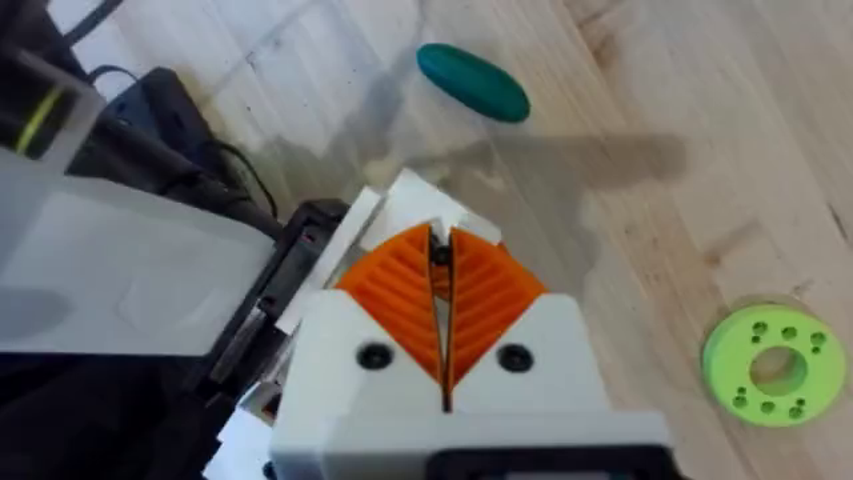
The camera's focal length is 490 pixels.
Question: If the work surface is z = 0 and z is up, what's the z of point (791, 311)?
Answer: 0.019 meters

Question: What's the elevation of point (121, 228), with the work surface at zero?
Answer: 0.243 meters

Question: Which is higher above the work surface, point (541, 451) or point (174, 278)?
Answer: point (541, 451)

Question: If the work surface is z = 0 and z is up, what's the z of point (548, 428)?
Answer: 0.305 meters

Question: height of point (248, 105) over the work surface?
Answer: 0.000 meters

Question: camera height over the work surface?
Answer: 0.379 meters

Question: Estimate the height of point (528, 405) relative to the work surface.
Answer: 0.298 meters

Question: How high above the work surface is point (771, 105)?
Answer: 0.000 meters

